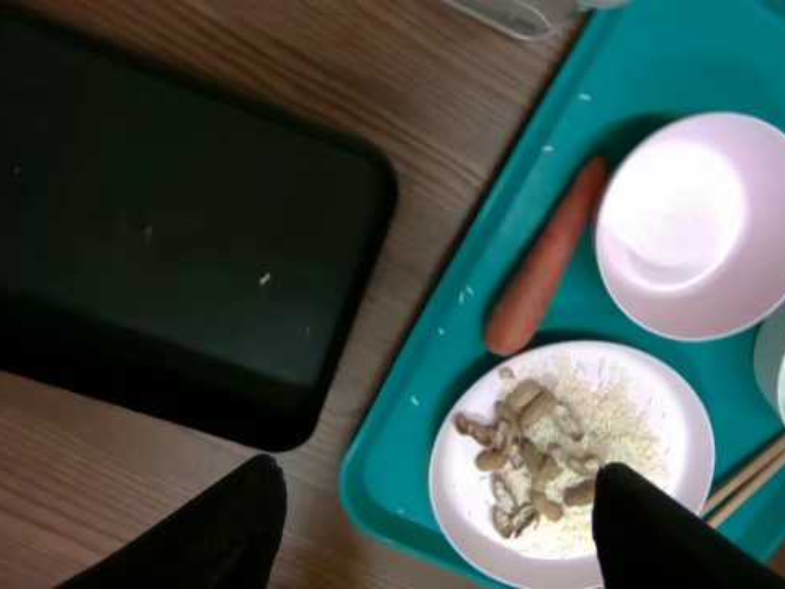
Work out how far left or right the carrot near (517, 316) is from the claw.
(A) right: 0.044m
(B) left: 0.044m

A

what's the in-plane offset to the teal tray near (779, 59) from the tool tip's line
(A) right: 0.194m / down: 0.061m
(B) right: 0.194m / up: 0.061m
(C) left: 0.194m / down: 0.061m
(D) left: 0.194m / up: 0.061m

B

how far is the carrot near (517, 316) in front of gripper along the direction its pointing
(A) 0.098m
(B) 0.201m
(C) 0.413m

B

Still short of the teal tray near (779, 59) after the jaws advance 0.1m straight ahead?
(A) Yes
(B) No

A

